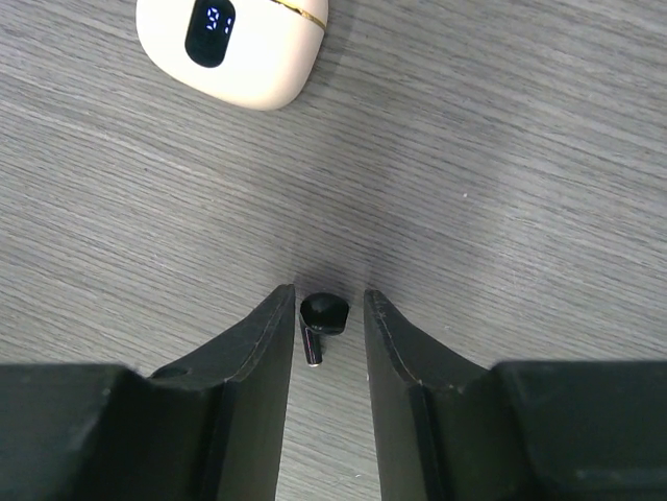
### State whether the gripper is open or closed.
Partly open.

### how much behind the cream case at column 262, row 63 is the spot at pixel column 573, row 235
2.3 cm farther.

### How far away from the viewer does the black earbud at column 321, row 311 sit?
The black earbud at column 321, row 311 sits about 14.9 cm away.

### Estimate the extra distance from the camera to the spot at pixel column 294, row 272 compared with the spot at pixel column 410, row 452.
9.2 cm more distance.

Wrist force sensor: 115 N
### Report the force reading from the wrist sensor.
The wrist force sensor reads 115 N.

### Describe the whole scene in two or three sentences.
A wrist camera looks down at a grey surface with a wood-grain pattern. A small black object with a rounded head and a short stem lies near the tips of two dark gripper fingers. Part of a rounded cream case with a dark display panel shows at the top edge.

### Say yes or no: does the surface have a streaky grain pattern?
Yes, the surface has a streaky, wood-like grain.

